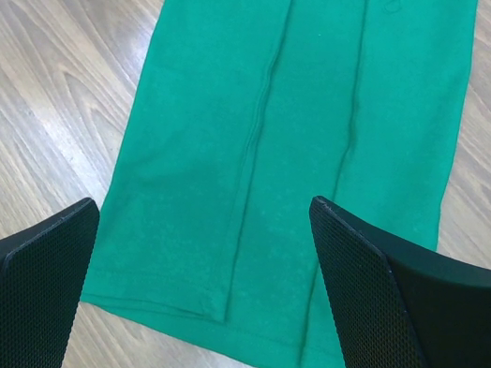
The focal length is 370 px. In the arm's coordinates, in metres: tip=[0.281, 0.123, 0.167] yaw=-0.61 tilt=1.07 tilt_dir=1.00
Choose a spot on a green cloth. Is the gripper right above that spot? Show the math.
Green cloth: pixel (305, 70)
Where the gripper would land: (223, 219)
Gap right in the image ≈ 0.072 m
Gap up in the image ≈ 0.122 m
Image right, in the arm's axes = (cos(yaw), sin(yaw)) = (cos(-0.61), sin(-0.61)) = (0.820, -0.573)
Image up, in the arm's axes = (-sin(yaw), cos(yaw)) = (0.573, 0.820)
Move = gap right · image right + gap up · image up = 0.072 · (0.820, -0.573) + 0.122 · (0.573, 0.820) = (0.129, 0.059) m
Goal = tip + move = (0.281, 0.123) + (0.129, 0.059) = (0.410, 0.182) m
Length of the move = √(0.129² + 0.059²) = 0.142 m
Lined up (within 0.02 m)? 0.142 ≥ 0.02, so no
